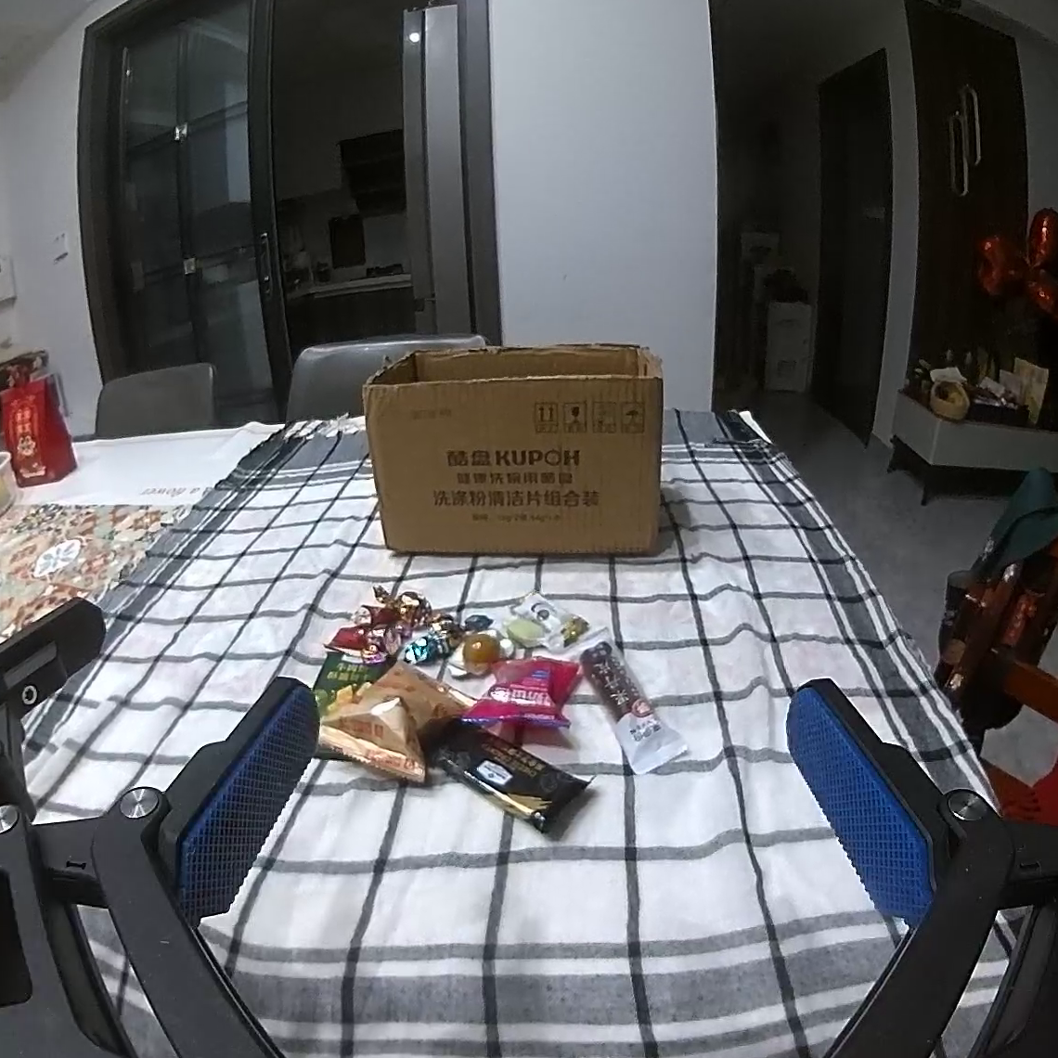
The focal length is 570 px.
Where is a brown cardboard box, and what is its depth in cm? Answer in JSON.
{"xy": [500, 452], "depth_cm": 43.8}
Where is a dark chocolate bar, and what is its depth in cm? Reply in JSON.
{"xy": [532, 791], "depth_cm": 26.5}
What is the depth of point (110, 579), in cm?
45.6
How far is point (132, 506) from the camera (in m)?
0.618
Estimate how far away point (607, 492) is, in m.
0.448
